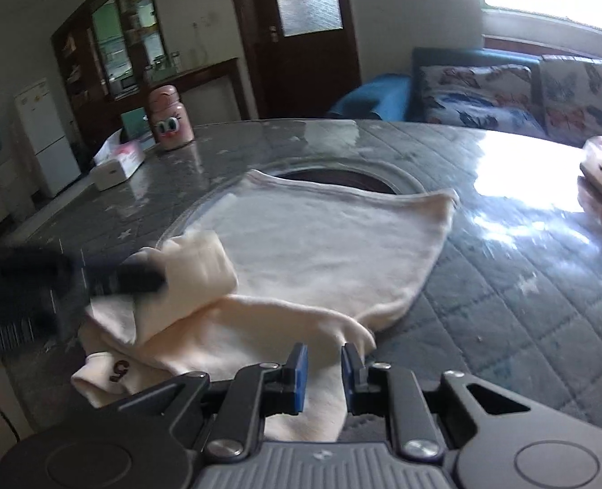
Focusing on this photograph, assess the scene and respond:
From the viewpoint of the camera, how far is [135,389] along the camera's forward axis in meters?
0.20

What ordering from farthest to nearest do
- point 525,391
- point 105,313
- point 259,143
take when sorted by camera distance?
point 259,143 > point 105,313 > point 525,391

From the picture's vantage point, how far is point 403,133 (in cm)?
53.5

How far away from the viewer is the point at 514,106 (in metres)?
1.33

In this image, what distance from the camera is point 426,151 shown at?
1.513 ft

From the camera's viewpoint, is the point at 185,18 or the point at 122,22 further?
the point at 122,22

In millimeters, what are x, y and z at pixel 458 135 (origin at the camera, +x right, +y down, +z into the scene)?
(261, -187, 497)

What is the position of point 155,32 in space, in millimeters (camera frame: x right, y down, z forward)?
(-1406, -2037, 2491)

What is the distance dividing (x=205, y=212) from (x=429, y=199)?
27.5 cm

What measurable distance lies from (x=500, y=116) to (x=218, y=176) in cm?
142.7

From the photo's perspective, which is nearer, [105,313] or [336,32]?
[105,313]

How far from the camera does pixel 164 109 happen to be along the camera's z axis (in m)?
0.67

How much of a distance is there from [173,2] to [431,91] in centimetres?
220.5

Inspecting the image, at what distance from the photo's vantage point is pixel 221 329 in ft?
0.75

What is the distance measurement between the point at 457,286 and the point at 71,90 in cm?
493.2

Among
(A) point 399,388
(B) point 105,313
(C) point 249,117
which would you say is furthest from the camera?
(C) point 249,117

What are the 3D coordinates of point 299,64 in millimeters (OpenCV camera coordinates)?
(-31, -1332, 2211)

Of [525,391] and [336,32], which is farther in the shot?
[336,32]

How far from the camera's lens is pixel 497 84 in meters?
1.35

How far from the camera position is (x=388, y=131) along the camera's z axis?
0.55m

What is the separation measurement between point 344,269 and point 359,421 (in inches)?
5.37

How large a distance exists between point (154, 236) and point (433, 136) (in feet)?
1.49

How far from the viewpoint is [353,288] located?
0.857 ft
